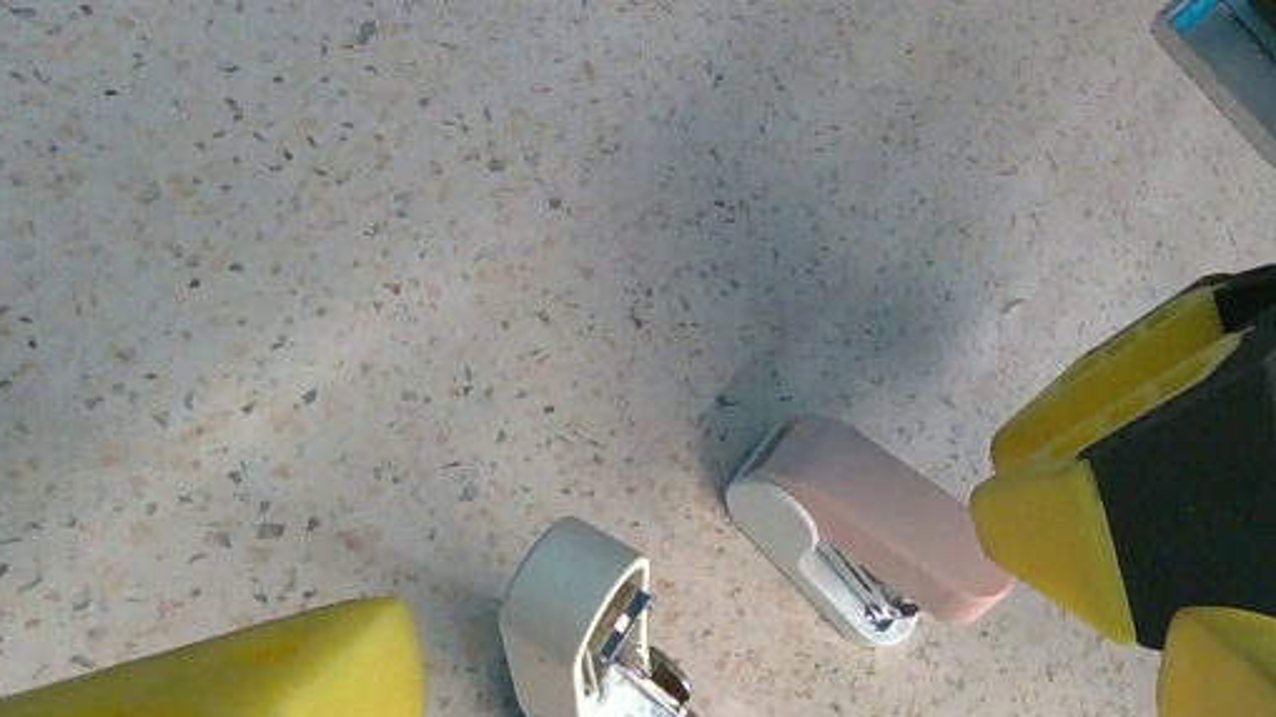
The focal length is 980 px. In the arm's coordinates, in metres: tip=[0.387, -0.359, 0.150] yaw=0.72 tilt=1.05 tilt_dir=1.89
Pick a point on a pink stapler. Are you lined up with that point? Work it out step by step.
Pink stapler: pixel (878, 545)
Going straight down, the gripper lands at: (408, 713)
Error right in the picture ≈ 0.092 m
Error up in the picture ≈ 0.039 m
Picture right, in the arm's axes = (cos(yaw), sin(yaw)) = (cos(0.72), sin(0.72)) = (0.752, 0.659)
Picture up, in the arm's axes = (-sin(yaw), cos(yaw)) = (-0.659, 0.752)
Move = error right * picture right + error up * picture up = 0.092 * (0.752, 0.659) + 0.039 * (-0.659, 0.752) = (0.043, 0.090) m
Goal = tip + move = (0.387, -0.359) + (0.043, 0.090) = (0.430, -0.269) m
Length of the move = sqrt(0.043^2 + 0.090^2) = 0.100 m
Lined up (within 0.02 m)? 0.100 >= 0.02, so no
